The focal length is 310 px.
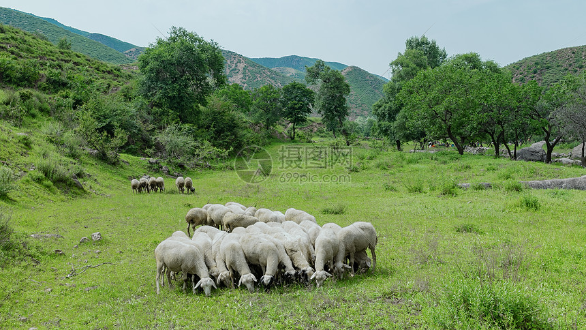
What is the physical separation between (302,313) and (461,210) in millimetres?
10152

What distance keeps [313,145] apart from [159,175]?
70.8ft

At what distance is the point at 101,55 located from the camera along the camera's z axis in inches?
3142

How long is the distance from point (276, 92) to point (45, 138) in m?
37.6

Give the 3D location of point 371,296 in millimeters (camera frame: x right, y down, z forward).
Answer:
(1457, 2462, 5809)

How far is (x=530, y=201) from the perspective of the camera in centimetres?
1220

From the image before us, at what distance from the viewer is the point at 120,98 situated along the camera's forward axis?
31.2 m

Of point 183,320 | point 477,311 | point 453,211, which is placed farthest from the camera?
point 453,211

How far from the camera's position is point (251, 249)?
7.24m

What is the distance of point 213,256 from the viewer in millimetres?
7676

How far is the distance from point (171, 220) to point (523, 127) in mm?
35325

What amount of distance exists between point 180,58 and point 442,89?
27.9 metres

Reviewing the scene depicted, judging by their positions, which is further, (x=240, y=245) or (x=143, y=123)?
(x=143, y=123)

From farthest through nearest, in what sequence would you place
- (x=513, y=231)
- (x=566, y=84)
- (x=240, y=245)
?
1. (x=566, y=84)
2. (x=513, y=231)
3. (x=240, y=245)

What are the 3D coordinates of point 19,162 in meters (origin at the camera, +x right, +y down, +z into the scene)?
(-13.10, -0.11, 14.90)

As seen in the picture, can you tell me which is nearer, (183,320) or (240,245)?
(183,320)

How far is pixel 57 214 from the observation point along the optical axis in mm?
11867

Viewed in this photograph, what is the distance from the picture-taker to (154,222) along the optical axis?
12305 mm

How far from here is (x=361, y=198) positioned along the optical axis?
17141mm

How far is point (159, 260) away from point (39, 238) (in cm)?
462

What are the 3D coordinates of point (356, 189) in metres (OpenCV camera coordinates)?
(4.07, 1.56, 20.09)

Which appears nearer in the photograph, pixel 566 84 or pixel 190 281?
pixel 190 281

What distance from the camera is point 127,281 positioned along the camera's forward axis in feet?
23.8
